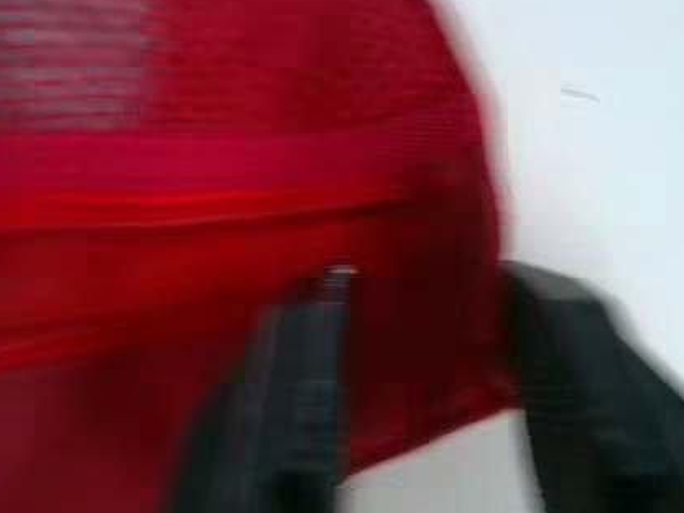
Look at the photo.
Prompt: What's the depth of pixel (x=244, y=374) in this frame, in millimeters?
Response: approximately 68 millimeters

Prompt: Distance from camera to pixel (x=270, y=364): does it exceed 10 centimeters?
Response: no

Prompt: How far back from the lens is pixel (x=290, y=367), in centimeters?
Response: approximately 6.7 centimeters

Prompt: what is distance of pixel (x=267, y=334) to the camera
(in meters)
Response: approximately 0.072 meters

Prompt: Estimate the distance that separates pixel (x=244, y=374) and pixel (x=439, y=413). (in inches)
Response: approximately 1.2 inches

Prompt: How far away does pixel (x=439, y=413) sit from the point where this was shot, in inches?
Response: approximately 3.4 inches

